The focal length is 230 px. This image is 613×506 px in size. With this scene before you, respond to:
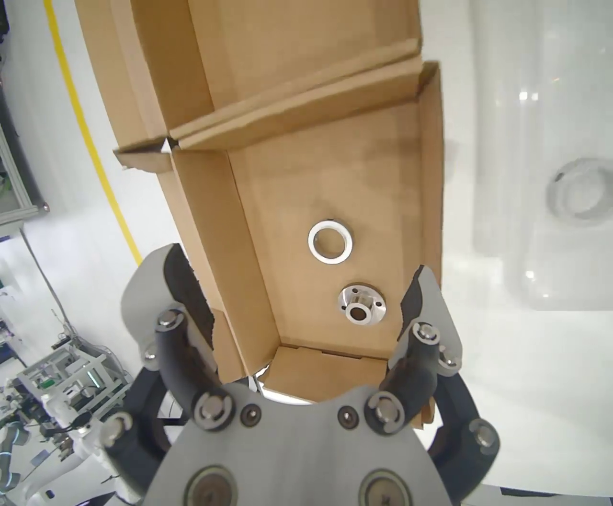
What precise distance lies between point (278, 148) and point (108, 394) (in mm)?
4059

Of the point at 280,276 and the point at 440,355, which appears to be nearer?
the point at 440,355

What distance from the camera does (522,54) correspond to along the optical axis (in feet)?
0.459

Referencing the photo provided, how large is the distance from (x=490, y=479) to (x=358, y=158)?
508 mm

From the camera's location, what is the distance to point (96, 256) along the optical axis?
194.3cm

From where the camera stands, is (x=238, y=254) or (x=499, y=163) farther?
(x=238, y=254)

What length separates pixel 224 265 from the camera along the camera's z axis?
0.283 meters

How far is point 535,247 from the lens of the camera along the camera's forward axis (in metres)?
0.184

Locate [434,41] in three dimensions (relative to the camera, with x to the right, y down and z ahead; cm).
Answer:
(10.1, -16.0, 15.7)

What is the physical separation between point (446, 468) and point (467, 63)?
0.238m

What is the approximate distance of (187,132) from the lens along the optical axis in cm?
20.1

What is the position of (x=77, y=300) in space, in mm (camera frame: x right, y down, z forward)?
(-2580, 515, 2527)

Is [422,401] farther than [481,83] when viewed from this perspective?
No

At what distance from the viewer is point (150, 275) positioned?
0.279 feet

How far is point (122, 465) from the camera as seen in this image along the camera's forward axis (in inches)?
2.12

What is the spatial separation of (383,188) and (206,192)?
0.189 metres

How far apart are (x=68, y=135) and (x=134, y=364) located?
245.0cm

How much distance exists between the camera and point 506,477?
0.296m

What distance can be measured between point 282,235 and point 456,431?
243 mm

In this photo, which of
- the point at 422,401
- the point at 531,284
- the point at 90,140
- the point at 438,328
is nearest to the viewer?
the point at 422,401

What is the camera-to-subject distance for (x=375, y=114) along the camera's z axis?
192mm

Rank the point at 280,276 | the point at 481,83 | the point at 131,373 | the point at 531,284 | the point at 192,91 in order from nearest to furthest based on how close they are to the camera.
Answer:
the point at 481,83 < the point at 531,284 < the point at 192,91 < the point at 280,276 < the point at 131,373

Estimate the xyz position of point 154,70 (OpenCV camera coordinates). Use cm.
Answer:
(-13.4, -17.3, 20.0)
